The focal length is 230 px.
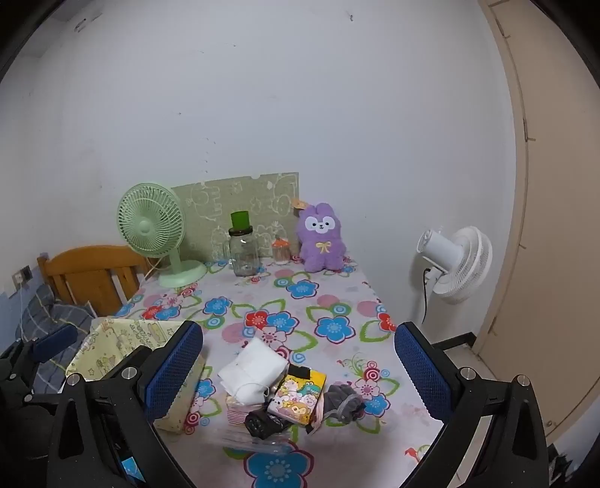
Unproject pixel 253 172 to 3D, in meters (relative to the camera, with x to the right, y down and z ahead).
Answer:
(-0.144, -0.273, 0.699)

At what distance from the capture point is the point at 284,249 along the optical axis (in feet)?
2.35

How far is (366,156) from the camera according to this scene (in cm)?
69.6

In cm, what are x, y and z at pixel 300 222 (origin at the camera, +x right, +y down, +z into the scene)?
(0.9, -10.9, 71.1)

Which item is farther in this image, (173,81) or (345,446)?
(173,81)

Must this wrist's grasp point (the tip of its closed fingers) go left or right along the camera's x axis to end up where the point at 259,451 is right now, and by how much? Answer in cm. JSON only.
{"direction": "left", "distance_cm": 4.7}

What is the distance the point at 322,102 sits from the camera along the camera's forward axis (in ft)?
2.03

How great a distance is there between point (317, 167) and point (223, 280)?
0.46 m

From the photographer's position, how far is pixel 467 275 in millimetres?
569

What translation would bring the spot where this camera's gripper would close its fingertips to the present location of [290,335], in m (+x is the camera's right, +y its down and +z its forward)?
(-0.017, 0.115, 0.302)

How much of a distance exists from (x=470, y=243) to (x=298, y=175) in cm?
62.1

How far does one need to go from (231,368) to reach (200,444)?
0.420 feet

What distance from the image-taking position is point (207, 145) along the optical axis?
0.65 metres

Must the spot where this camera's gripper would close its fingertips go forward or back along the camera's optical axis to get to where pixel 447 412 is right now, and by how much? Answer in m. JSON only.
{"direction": "back", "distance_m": 0.077}

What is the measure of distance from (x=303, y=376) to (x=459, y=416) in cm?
24.9

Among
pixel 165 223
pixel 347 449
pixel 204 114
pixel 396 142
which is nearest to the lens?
pixel 347 449

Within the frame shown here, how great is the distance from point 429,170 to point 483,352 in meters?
1.12

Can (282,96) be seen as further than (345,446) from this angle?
Yes

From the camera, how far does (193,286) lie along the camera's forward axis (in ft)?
2.08

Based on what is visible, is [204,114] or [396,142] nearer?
[204,114]

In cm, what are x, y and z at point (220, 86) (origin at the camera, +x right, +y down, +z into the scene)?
(-25.2, -55.4, 56.8)

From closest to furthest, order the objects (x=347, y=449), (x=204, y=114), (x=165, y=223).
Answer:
(x=347, y=449), (x=165, y=223), (x=204, y=114)

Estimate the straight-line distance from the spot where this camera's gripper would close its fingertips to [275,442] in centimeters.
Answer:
21.0

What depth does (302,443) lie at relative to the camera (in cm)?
22.6

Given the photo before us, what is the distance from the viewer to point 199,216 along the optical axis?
74.0cm

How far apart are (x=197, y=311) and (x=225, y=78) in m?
0.71

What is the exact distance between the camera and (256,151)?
2.204 feet
